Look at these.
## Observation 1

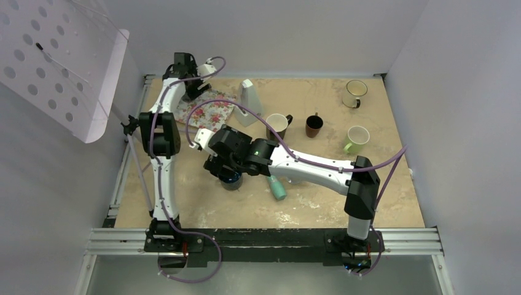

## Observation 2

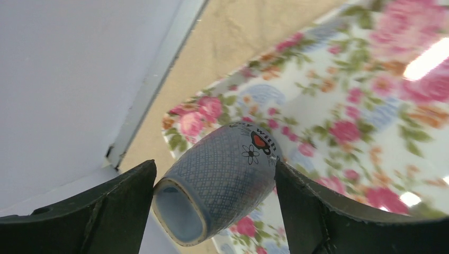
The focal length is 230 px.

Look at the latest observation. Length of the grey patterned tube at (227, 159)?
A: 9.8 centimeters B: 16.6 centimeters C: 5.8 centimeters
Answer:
A: 9.8 centimeters
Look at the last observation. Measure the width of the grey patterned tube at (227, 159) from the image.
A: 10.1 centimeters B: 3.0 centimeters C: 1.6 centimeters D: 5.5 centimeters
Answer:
D: 5.5 centimeters
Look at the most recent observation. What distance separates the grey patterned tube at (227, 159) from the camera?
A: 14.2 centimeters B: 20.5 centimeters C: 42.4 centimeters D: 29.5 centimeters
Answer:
A: 14.2 centimeters
